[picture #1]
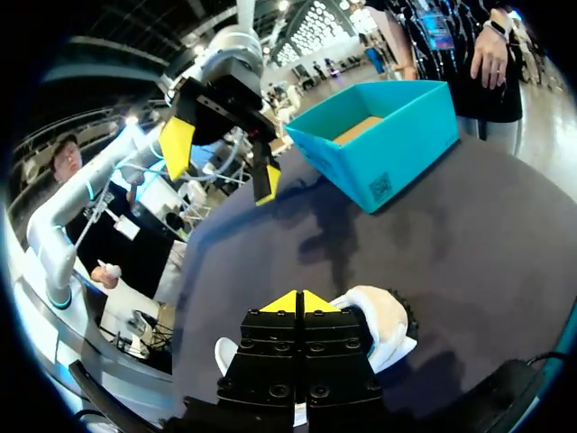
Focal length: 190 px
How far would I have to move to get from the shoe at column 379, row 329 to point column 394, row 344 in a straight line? 1.0 in
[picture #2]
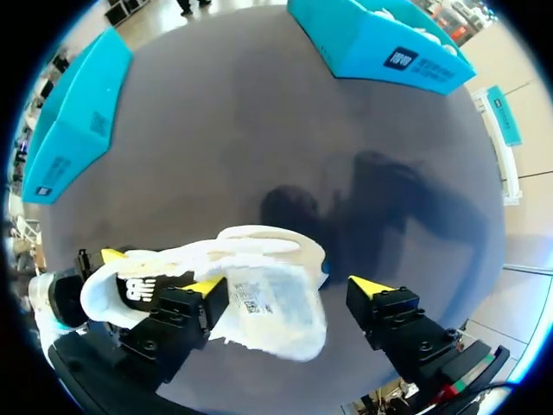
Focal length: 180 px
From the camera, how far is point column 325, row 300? 8.6 in
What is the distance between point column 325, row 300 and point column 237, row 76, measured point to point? 13.7 in
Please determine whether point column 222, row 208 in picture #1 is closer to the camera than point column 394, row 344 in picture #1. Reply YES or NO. NO
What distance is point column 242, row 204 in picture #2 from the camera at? 8.3 in
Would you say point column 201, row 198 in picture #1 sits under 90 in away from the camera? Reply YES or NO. NO
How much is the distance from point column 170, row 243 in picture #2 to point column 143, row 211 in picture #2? 2.6 in
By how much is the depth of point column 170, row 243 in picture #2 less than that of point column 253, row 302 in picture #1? 5.6 in
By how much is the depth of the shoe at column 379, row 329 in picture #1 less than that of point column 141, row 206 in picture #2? 3.3 in
